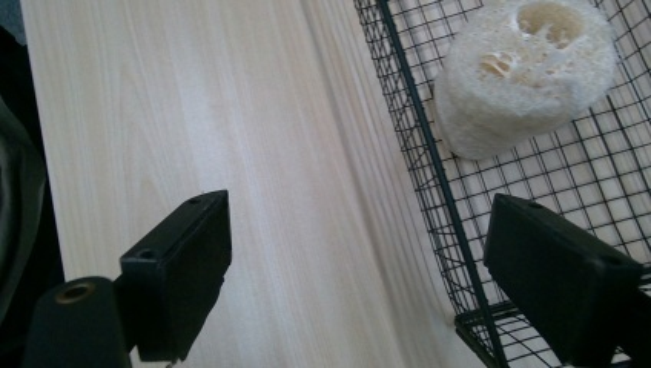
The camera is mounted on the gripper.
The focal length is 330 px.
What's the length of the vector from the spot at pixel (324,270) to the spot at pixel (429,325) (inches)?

2.8 in

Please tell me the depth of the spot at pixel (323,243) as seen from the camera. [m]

0.213 m

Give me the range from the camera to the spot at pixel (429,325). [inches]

7.9 in

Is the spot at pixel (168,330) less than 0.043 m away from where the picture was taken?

No

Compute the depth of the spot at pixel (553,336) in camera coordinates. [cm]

7.2 cm

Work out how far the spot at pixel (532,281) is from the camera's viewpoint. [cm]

7.8 cm

